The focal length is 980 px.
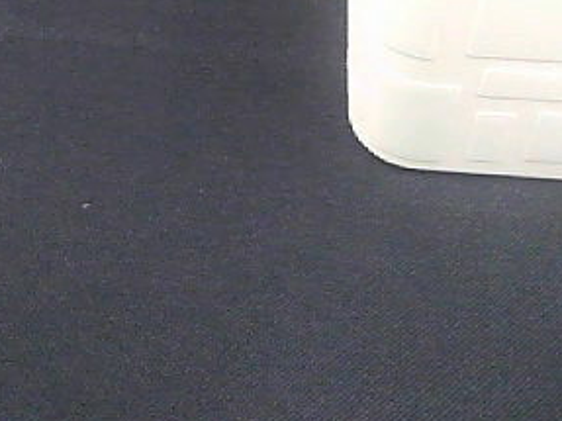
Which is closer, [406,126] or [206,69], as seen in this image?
[406,126]

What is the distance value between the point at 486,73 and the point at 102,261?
173mm

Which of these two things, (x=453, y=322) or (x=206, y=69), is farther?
(x=206, y=69)

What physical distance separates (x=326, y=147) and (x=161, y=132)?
2.98 inches

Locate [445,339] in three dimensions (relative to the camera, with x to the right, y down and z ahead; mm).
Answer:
(65, 51, 391)

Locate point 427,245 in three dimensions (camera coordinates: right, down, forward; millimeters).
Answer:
(62, 15, 414)

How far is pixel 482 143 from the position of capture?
409 millimetres

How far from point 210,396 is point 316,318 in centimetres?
5.2

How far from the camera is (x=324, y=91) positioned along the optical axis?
46.2 centimetres

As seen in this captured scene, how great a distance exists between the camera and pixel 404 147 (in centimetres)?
41.9

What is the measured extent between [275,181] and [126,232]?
68 mm

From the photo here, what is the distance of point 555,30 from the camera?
1.122 ft

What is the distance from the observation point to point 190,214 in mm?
422

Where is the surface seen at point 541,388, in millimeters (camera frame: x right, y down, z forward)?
(99, 67, 379)

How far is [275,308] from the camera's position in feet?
1.305

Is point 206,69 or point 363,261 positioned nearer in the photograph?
point 363,261

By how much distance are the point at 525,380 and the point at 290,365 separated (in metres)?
0.090

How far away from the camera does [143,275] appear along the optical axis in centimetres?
40.6

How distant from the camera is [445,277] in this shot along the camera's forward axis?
0.406 meters

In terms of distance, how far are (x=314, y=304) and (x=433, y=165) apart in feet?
0.273

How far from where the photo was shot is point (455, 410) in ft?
1.228
